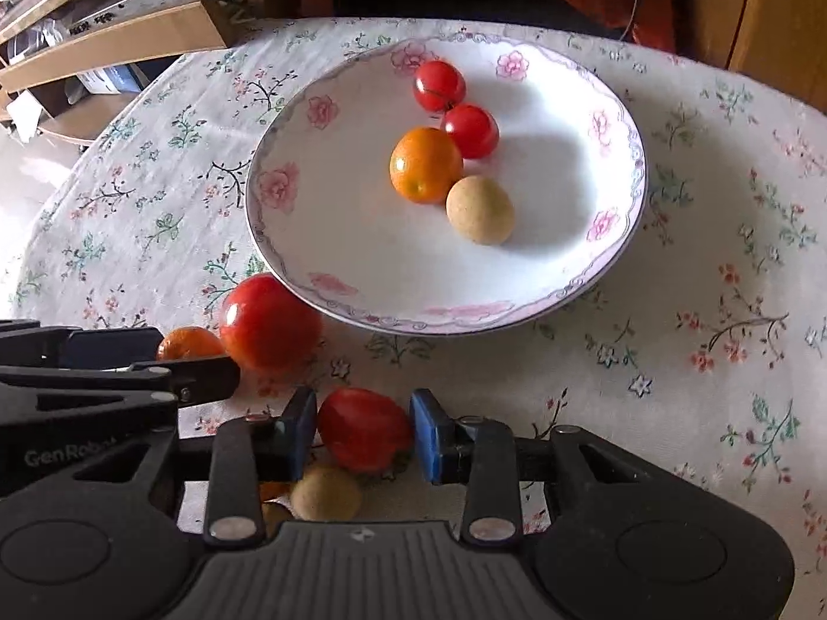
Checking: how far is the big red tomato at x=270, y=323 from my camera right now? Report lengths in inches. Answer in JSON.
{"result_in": 6.5}
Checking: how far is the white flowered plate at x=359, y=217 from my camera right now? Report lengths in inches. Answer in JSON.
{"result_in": 8.2}
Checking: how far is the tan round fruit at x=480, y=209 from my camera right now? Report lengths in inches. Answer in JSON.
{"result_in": 6.7}
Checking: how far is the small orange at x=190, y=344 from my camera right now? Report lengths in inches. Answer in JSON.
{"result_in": 7.1}
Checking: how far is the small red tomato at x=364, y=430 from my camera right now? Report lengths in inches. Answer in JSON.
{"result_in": 5.1}
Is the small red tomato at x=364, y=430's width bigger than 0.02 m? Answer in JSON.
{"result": true}
